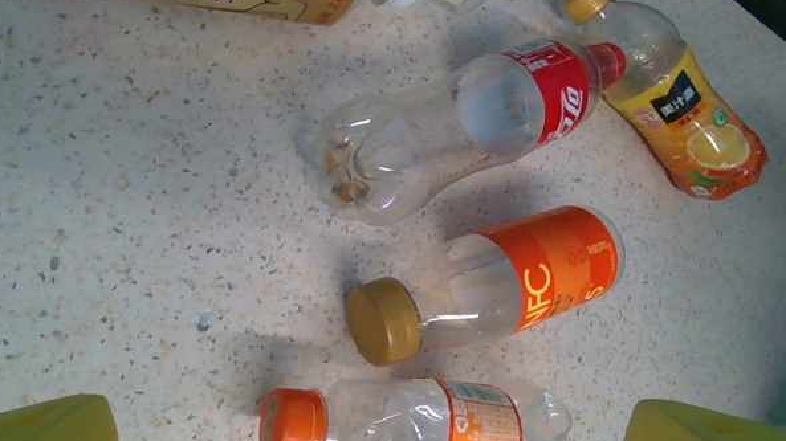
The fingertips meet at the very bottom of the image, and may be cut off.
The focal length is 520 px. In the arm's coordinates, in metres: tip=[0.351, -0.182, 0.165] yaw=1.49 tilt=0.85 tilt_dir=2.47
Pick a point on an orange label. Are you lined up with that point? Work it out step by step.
Orange label: at (561, 249)
Where the gripper would land if lowered vertically: (179, 376)
Offset right in the picture ≈ 0.174 m
Offset up in the picture ≈ 0.062 m
Picture right, in the arm's axes = (cos(yaw), sin(yaw)) = (cos(1.49), sin(1.49)) = (0.081, 0.997)
Picture up, in the arm's axes = (-sin(yaw), cos(yaw)) = (-0.997, 0.081)
Move = offset right × picture right + offset up × picture up = 0.174 × (0.081, 0.997) + 0.062 × (-0.997, 0.081) = (-0.048, 0.178) m
Target = tip + move = (0.351, -0.182) + (-0.048, 0.178) = (0.303, -0.004) m
Length of the move = √((-0.048)² + 0.178²) = 0.184 m
Lined up (within 0.02 m)? 0.184 ≥ 0.02, so no
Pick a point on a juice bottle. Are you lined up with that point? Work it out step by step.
Juice bottle: at (711, 152)
Where the gripper would land if lowered vertically: (179, 376)
Offset right in the picture ≈ 0.364 m
Offset up in the picture ≈ 0.156 m
Picture right, in the arm's axes = (cos(yaw), sin(yaw)) = (cos(1.49), sin(1.49)) = (0.081, 0.997)
Picture up, in the arm's axes = (-sin(yaw), cos(yaw)) = (-0.997, 0.081)
Move = offset right × picture right + offset up × picture up = 0.364 × (0.081, 0.997) + 0.156 × (-0.997, 0.081) = (-0.126, 0.376) m
Target = tip + move = (0.351, -0.182) + (-0.126, 0.376) = (0.225, 0.194) m
Length of the move = √((-0.126)² + 0.376²) = 0.397 m
Lined up (within 0.02 m)? 0.397 ≥ 0.02, so no
